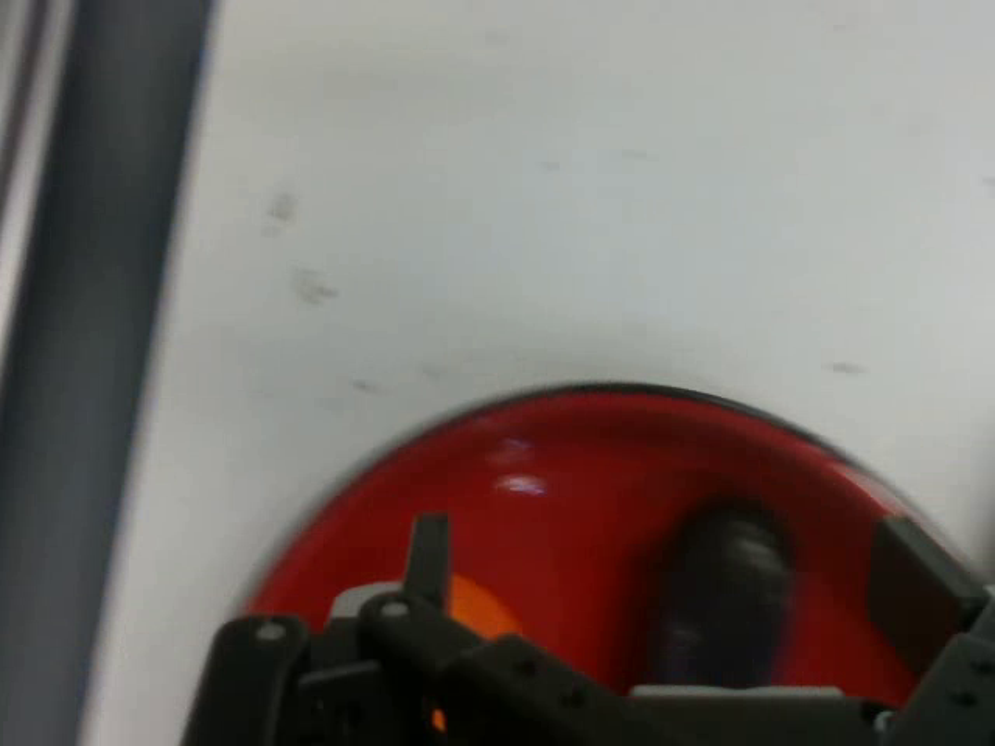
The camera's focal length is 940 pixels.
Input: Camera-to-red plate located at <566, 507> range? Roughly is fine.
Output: Roughly 31 centimetres from the viewpoint.
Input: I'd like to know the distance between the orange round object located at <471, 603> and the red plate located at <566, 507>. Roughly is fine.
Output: They're about 5 centimetres apart.
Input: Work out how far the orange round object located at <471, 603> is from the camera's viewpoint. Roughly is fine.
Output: Close to 28 centimetres.
